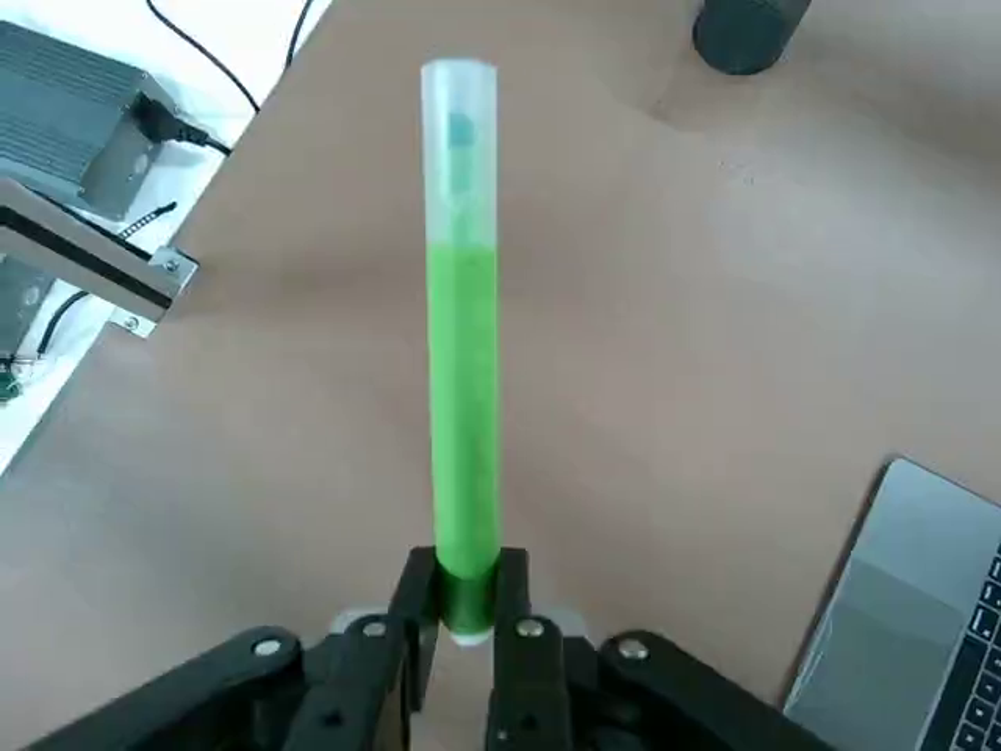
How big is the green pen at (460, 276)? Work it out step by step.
True span ≈ 12.6 cm
Edges: (459, 60), (463, 642)
Span in pixels = sqrt((463 - 459)^2 + (642 - 60)^2) = 582 px
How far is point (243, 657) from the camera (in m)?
0.099
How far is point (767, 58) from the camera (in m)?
0.512
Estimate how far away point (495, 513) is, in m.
0.139
